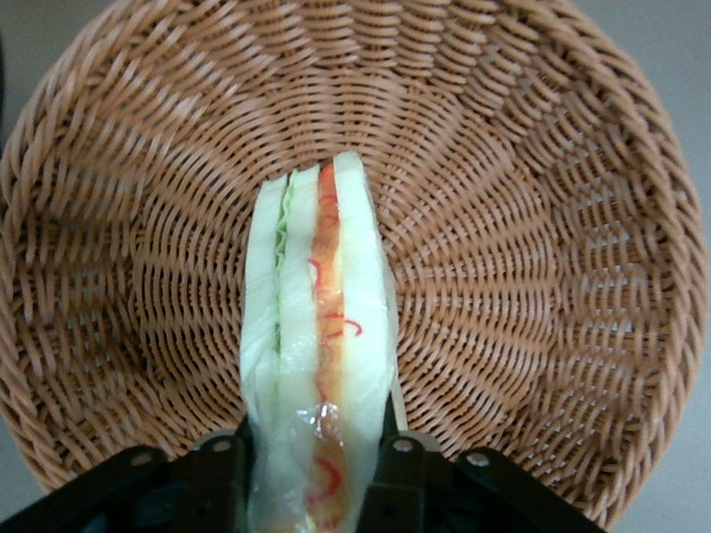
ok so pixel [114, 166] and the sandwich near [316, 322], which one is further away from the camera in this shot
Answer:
Pixel [114, 166] is deeper.
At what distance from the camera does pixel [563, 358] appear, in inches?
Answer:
Estimated at 8.4 in.
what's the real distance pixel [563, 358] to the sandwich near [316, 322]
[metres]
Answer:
Looks like 0.138 m.
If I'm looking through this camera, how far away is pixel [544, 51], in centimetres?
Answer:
That's 17.4 cm.
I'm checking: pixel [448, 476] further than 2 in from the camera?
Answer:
Yes
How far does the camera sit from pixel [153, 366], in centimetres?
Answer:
Maybe 21.8 cm.
